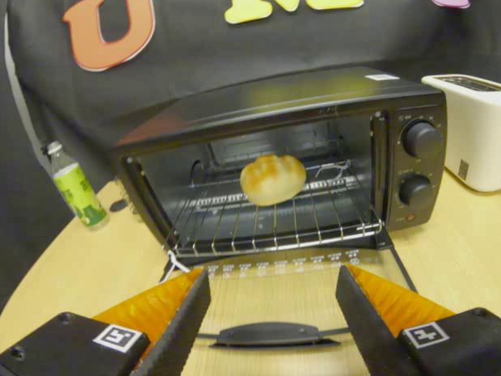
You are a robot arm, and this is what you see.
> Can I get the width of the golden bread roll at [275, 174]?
70mm.
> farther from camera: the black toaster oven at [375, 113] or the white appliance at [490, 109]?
The white appliance.
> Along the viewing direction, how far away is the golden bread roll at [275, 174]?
268mm.
